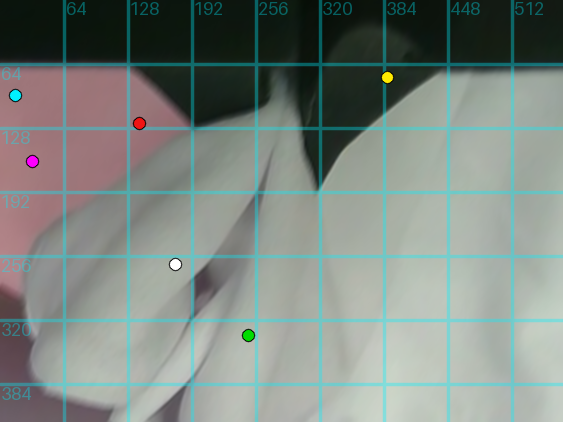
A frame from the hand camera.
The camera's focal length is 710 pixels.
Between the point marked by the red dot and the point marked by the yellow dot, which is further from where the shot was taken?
point marked by the red dot
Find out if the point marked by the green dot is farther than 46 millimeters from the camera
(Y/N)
Y
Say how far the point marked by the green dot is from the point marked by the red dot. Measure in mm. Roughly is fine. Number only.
140
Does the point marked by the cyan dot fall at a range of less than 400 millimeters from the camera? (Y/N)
Y
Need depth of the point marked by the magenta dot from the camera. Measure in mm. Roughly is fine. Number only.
240
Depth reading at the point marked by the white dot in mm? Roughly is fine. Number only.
100
